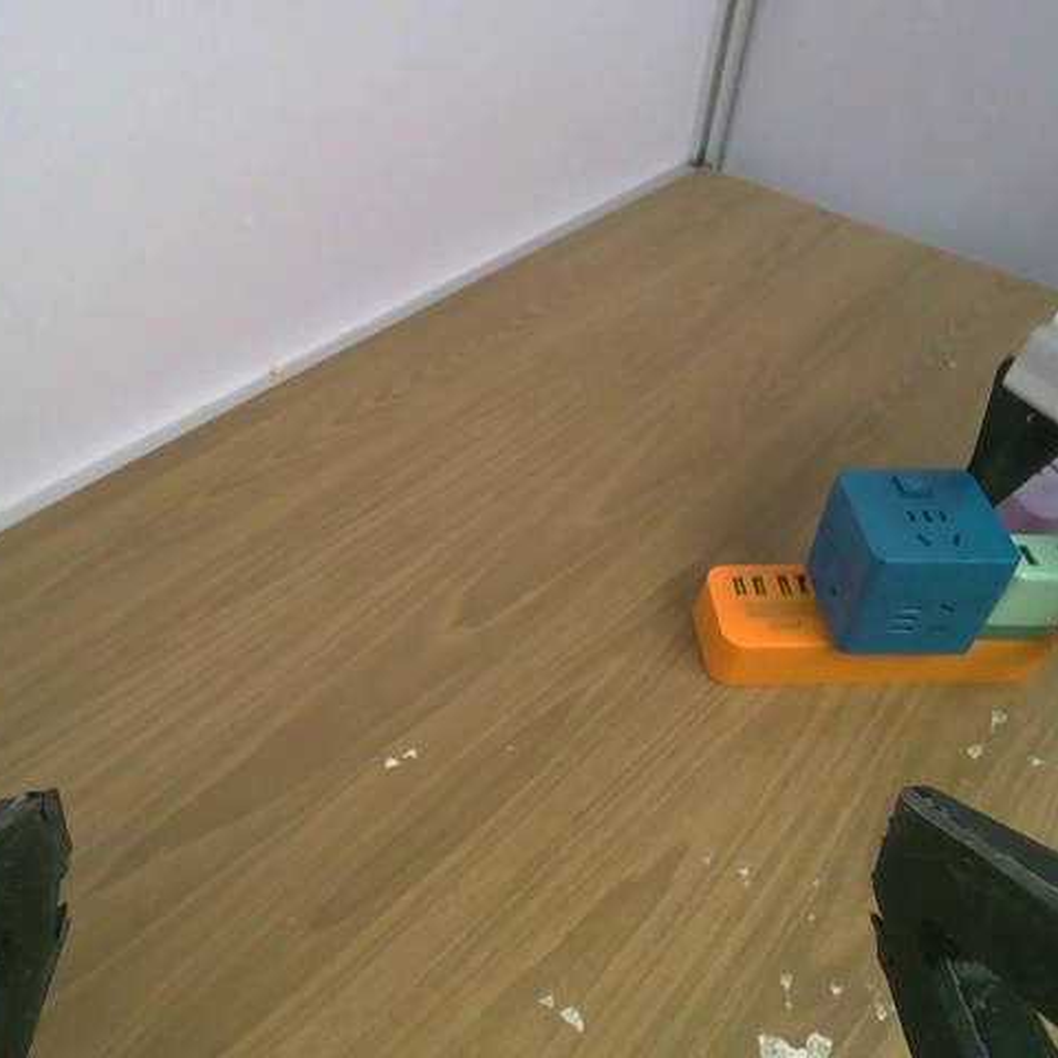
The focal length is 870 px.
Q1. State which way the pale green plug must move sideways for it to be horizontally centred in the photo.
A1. left

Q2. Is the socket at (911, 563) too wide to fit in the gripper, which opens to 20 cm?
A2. no

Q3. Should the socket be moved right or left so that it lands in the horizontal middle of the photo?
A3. left

